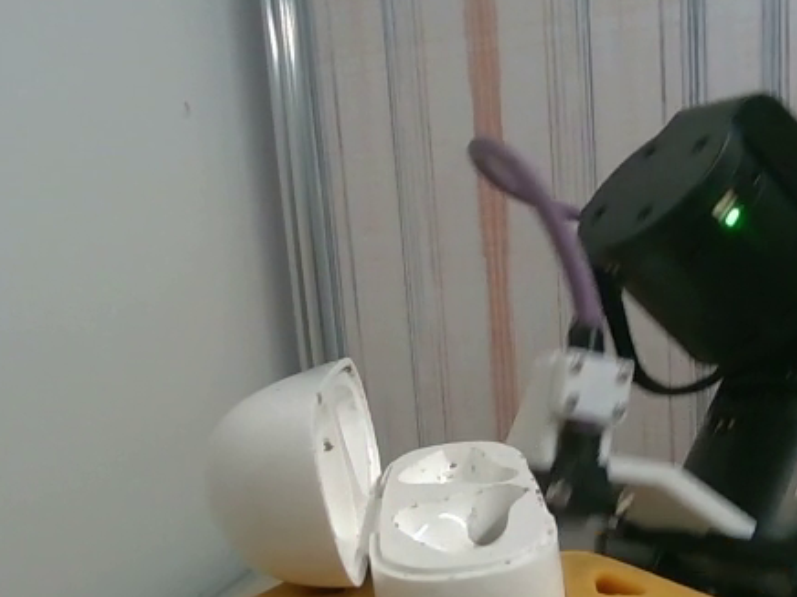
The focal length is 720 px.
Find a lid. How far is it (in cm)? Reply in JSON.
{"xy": [291, 475], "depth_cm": 7.1}
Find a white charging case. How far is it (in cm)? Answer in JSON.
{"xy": [454, 530], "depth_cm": 7.2}
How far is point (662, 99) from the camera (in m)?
0.730
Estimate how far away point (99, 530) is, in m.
0.716
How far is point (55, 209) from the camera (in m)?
0.664
